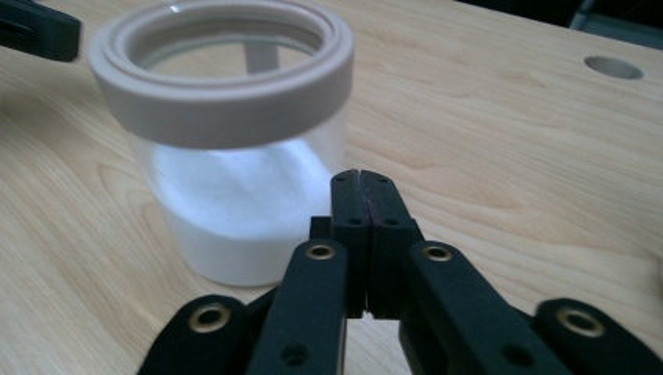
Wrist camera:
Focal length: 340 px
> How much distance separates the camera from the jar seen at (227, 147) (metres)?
0.090 metres
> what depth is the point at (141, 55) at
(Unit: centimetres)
11.0 centimetres
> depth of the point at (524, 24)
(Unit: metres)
0.395 metres
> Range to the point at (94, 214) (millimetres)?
169 millimetres
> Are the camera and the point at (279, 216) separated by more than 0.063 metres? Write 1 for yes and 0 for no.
1
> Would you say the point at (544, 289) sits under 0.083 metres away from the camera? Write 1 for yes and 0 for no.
0
